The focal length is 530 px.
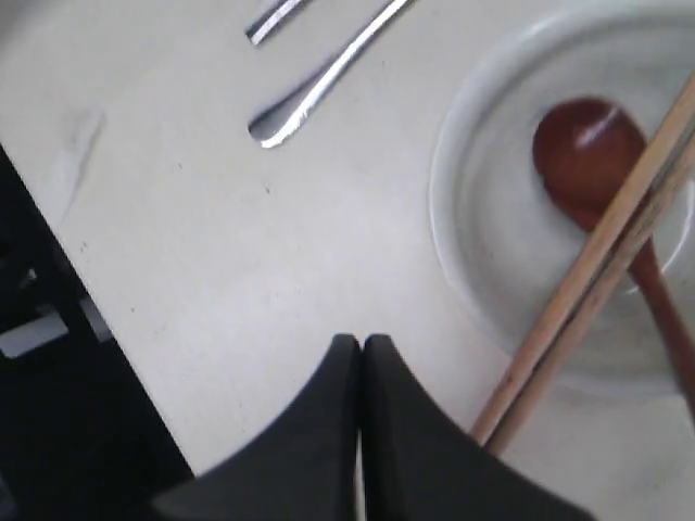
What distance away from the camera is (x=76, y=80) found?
0.275 meters

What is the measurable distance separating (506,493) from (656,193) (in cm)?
14.2

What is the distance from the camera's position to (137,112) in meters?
0.268

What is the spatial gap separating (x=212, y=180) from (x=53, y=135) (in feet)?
0.295

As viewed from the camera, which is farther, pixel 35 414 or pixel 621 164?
pixel 35 414

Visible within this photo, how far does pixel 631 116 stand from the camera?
0.724 ft

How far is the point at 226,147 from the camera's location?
0.849ft

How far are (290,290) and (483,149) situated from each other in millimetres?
108

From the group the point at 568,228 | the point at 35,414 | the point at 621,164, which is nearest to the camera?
the point at 621,164

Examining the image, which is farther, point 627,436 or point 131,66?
point 131,66

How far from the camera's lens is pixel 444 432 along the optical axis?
7.7 centimetres

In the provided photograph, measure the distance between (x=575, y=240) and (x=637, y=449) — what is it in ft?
0.290

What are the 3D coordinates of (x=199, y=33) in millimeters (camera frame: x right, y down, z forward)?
(-72, -101, 264)

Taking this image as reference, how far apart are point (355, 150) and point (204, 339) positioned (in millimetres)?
115

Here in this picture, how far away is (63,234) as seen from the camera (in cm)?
27.3

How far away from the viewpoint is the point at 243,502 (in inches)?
2.20

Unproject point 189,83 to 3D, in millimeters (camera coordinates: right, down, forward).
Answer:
(-77, -77, 264)

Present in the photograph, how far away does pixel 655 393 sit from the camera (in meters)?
0.177

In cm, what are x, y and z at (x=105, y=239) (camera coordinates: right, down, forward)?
(-12.0, 0.0, 26.8)

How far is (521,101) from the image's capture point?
224 millimetres

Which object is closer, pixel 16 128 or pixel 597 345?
pixel 597 345

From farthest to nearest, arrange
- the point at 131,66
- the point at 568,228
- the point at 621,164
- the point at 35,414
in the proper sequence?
the point at 35,414
the point at 131,66
the point at 568,228
the point at 621,164

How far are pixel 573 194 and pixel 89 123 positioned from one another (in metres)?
0.230
